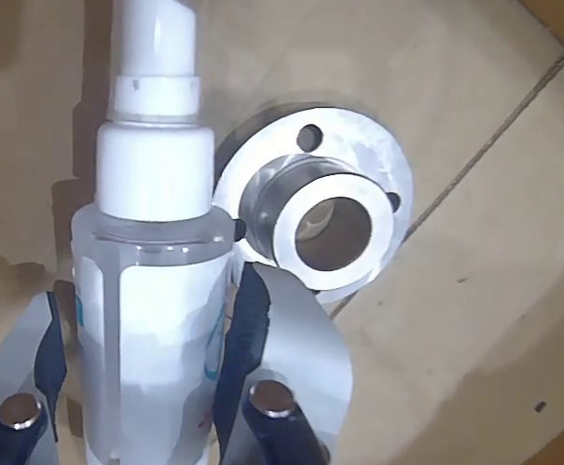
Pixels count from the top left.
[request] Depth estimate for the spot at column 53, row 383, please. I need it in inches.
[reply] 3.5
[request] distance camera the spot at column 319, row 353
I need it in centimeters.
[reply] 9.9
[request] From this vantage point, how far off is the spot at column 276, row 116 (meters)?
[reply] 0.123
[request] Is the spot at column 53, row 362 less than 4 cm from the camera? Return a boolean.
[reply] false
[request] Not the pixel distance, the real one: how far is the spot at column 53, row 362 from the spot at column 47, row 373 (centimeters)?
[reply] 0.4
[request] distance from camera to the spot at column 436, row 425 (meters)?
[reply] 0.173
